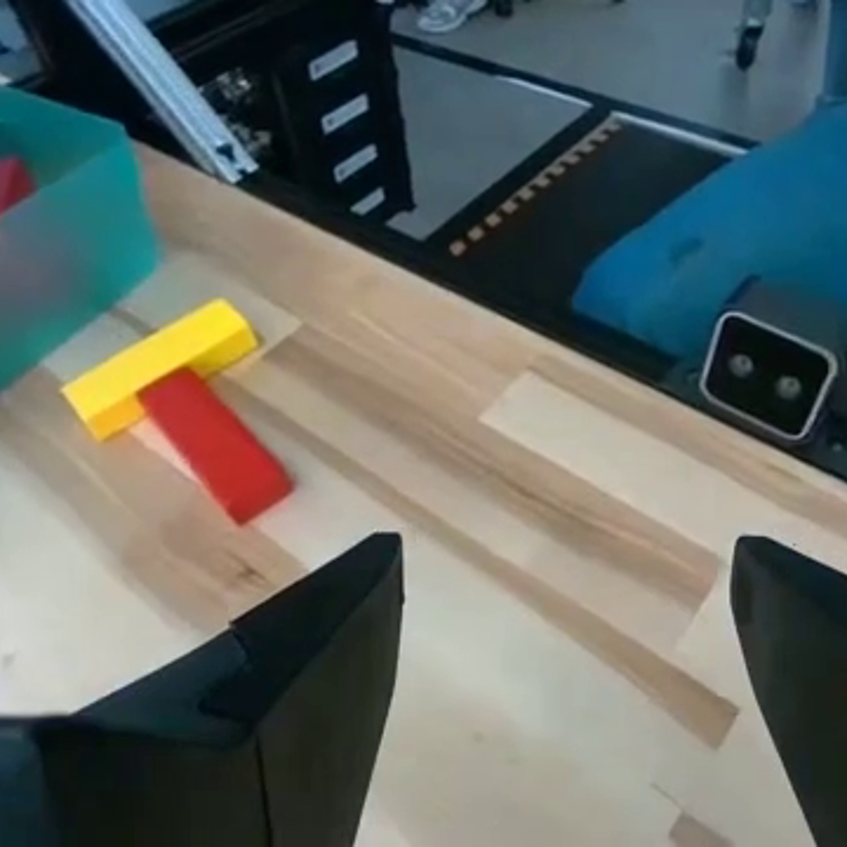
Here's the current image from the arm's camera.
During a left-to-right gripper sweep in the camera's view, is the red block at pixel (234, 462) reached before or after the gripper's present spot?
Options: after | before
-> before
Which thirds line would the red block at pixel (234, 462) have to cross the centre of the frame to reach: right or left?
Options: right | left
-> right
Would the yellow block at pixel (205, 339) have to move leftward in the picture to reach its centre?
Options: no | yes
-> no
